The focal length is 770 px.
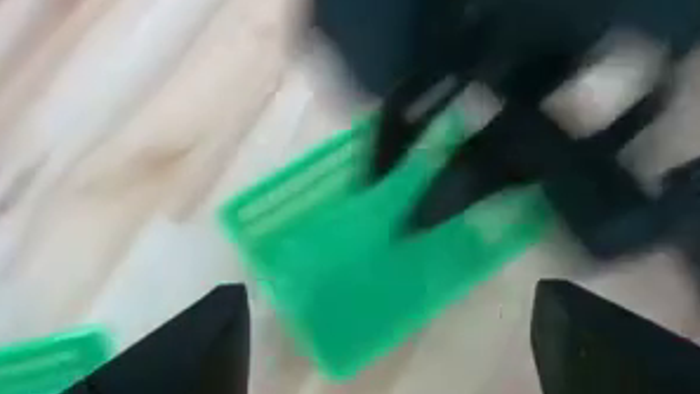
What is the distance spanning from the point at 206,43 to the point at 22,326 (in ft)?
0.714

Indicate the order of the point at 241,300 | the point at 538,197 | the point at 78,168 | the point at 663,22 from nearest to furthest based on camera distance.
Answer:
the point at 241,300 < the point at 663,22 < the point at 538,197 < the point at 78,168

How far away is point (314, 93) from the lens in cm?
51.0

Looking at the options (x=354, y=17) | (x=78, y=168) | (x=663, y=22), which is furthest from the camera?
(x=78, y=168)

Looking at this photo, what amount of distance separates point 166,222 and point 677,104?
35.9cm

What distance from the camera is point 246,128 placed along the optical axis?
0.494 m

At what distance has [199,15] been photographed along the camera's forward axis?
524 millimetres

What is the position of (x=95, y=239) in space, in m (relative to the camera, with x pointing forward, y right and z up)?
(0.454, -0.154, -0.026)

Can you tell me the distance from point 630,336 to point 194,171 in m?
0.414

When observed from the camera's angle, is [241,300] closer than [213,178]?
Yes

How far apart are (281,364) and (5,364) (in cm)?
15.1

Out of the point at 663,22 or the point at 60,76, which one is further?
the point at 60,76

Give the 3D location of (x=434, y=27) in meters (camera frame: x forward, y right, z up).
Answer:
(0.233, 0.026, 0.052)

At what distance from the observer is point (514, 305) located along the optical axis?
46.9 cm

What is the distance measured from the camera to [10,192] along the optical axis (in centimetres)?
45.9

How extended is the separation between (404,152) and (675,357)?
0.839ft

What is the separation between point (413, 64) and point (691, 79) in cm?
39.8

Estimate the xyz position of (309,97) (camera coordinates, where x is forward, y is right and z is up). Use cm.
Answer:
(50.9, -2.7, 6.6)

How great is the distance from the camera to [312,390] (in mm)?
435

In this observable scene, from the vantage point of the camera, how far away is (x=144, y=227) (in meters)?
0.460

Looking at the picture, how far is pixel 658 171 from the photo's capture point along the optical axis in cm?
51.7

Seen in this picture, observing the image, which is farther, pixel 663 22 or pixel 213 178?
pixel 213 178

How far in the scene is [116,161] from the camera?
0.475 metres
